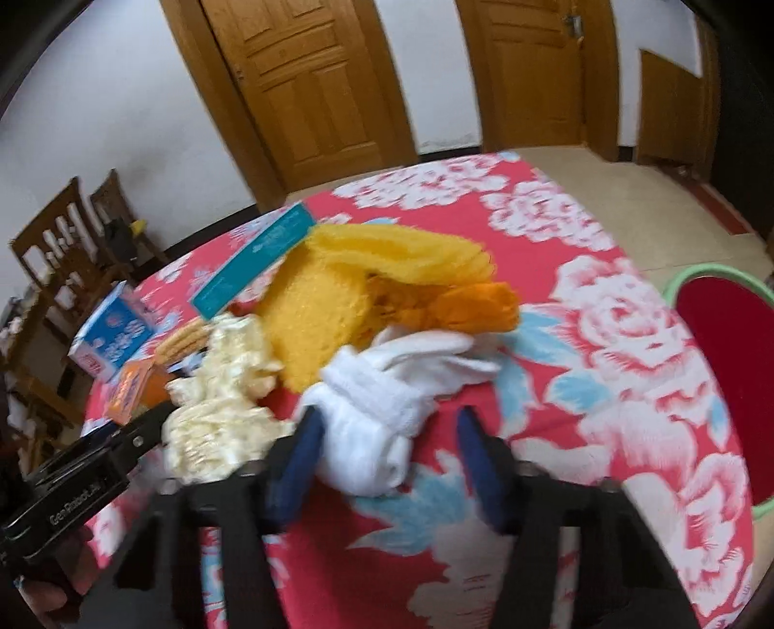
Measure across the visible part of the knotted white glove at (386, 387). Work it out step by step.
Actual span ≈ 4.2 cm
Endpoints: (341, 348), (424, 421)
Apparent span = √((424 − 341)² + (421 − 348)²) = 111 px
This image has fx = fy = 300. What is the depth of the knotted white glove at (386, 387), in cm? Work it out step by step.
Depth = focal length × actual span ÷ apparent span = 300 × 4.2 ÷ 111 = 11.4 cm
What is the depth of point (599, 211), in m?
1.006
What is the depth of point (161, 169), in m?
1.203
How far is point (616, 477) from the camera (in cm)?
8.9
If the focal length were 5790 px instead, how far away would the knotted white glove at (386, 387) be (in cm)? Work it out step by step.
Depth = focal length × actual span ÷ apparent span = 5790 × 4.2 ÷ 111 = 219.1 cm
